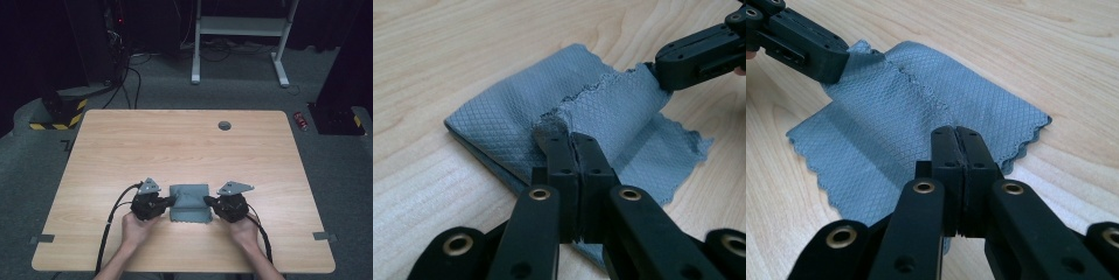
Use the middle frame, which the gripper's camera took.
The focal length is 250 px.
Question: Find the depth of the cloth @ [520, 117]. (in centimetres)
Answer: 13.8 centimeters

Question: Quick one: depth of the surface at [607, 55]? (in centimetres)
Answer: 21.8 centimeters

Question: Please determine how far apart the bench @ [385, 87] and the cloth @ [520, 117] are. (in centimetres)
Answer: 8.3 centimeters

Question: In this picture, how far from the camera is the surface at [444, 37]? (in centimetres)
Answer: 17.9 centimeters

Question: Taking depth into account, what's the distance between the surface at [603, 53] and the surface at [444, 37]? (in centimetres)
Answer: 12.7 centimeters

Question: Can you tell how far the bench @ [385, 87] is from the camera? (in centimetres)
Answer: 14.2 centimeters

